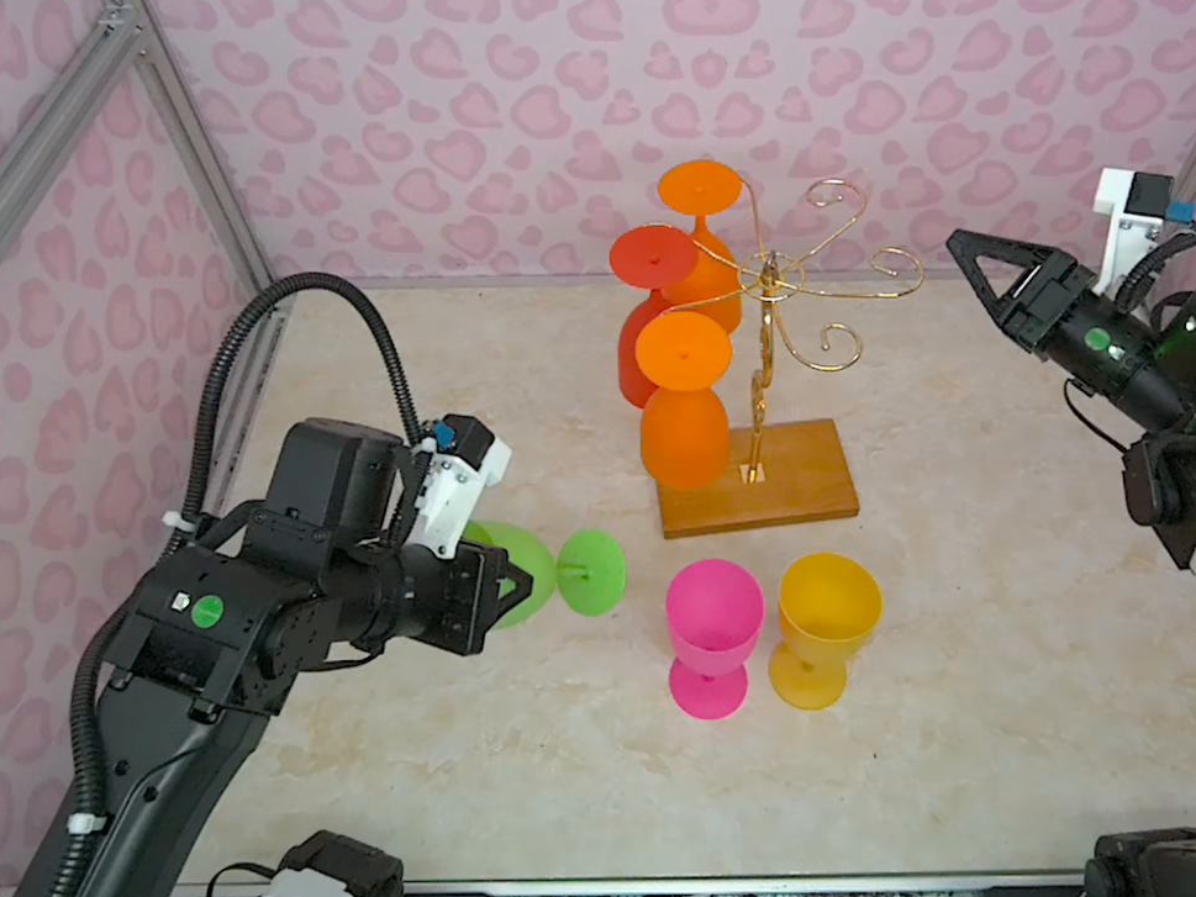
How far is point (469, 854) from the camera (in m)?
0.800
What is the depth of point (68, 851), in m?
0.395
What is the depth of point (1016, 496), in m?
1.022
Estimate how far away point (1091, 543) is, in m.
0.982
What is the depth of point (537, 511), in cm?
101.9
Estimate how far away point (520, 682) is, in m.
0.887
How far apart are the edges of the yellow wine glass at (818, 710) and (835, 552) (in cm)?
19.2
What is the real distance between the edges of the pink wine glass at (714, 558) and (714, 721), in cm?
19.3
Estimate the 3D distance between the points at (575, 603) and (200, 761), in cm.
41.6
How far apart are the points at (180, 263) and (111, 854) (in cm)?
82.1
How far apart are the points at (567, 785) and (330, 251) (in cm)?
74.9
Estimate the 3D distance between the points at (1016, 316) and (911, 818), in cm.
46.5
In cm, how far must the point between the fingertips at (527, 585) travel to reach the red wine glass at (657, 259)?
28.6
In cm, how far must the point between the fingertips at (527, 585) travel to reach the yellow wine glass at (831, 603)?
28.1
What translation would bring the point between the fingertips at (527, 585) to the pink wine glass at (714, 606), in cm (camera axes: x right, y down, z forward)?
14.5, 5.4, 14.2
